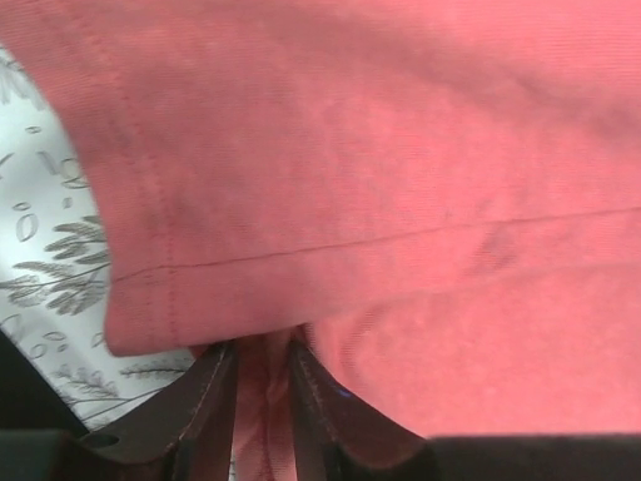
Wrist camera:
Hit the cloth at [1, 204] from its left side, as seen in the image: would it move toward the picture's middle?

Yes

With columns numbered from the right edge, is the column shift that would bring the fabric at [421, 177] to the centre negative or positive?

Positive

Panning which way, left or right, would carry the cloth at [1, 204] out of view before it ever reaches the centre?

Right

